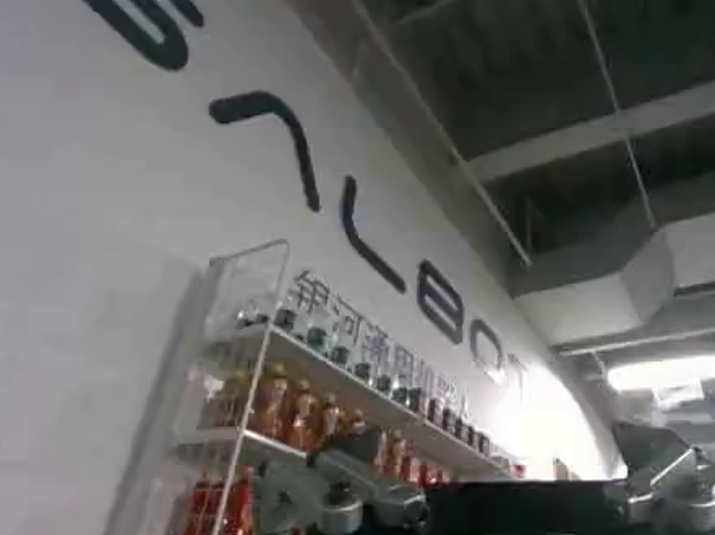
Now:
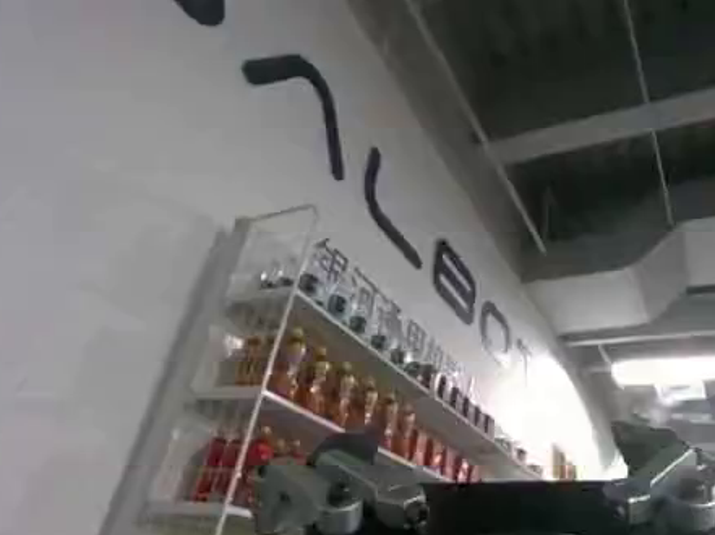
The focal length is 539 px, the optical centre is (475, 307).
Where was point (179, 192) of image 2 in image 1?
[149, 236]
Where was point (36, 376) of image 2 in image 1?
[7, 436]
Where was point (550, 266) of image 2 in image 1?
[537, 279]
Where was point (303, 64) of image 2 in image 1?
[272, 99]
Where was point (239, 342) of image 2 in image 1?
[219, 383]
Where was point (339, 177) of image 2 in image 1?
[315, 208]
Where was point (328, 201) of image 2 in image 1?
[304, 233]
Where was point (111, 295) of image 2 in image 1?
[83, 346]
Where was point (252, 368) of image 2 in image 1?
[232, 409]
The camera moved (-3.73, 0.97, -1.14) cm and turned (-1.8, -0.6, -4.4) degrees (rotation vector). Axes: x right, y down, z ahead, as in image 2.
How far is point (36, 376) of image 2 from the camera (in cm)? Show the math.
Same point in image 1: (7, 436)
Lens distortion: too large to triangulate
Depth ~ 100.8 cm
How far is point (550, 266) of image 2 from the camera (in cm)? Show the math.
Same point in image 1: (537, 279)
Lens distortion: small
Without the rotation = (537, 279) rotated by (1.8, 0.6, 4.4) degrees = (545, 267)
Parallax in x = 545 - 550 = -5 px, too small to triangulate
Depth ~ 375.1 cm
